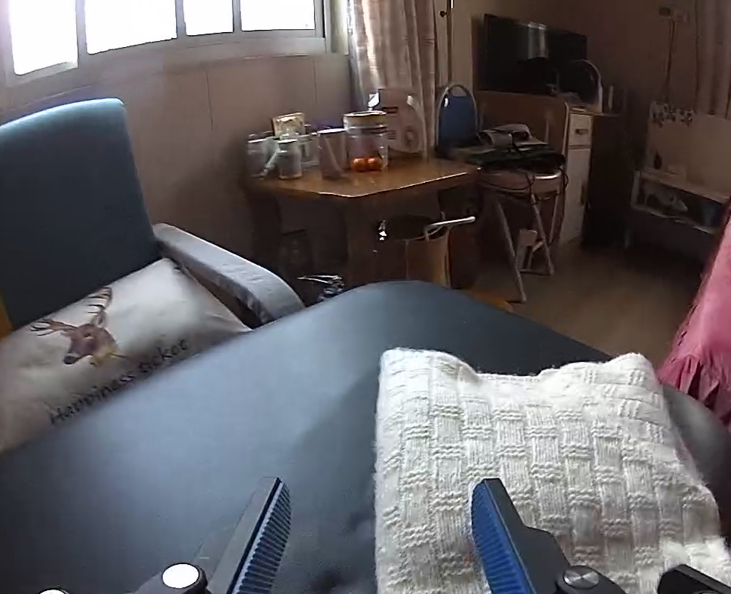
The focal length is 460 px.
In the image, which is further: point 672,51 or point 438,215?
point 672,51

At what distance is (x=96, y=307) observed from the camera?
0.790 m

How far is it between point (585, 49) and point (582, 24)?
20.1cm

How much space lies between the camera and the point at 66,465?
391mm

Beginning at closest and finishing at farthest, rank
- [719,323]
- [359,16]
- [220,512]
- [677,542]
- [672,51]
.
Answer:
[677,542], [220,512], [719,323], [359,16], [672,51]

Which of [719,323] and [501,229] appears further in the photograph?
[501,229]

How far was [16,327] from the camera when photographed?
772mm

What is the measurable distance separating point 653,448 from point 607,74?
2.491 meters

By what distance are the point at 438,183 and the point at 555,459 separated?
1.037 metres

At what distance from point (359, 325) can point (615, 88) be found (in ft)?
7.574

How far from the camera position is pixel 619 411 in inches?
11.54

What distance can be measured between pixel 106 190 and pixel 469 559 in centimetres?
98.9

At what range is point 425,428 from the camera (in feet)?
1.057

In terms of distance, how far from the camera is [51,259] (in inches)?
32.13

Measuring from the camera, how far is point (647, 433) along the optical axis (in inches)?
10.62

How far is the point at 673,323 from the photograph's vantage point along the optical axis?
5.120 feet

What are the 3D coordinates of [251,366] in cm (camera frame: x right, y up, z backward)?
(-13.6, -8.0, -53.7)

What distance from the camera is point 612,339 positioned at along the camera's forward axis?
1463 mm

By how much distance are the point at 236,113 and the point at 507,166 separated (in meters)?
0.923

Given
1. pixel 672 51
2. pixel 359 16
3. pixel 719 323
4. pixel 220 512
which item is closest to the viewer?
pixel 220 512

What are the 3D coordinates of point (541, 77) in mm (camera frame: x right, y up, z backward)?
(830, 1093, -1949)

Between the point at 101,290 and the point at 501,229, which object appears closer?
the point at 101,290

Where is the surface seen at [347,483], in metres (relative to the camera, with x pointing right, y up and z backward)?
(-0.016, -0.160, -0.375)
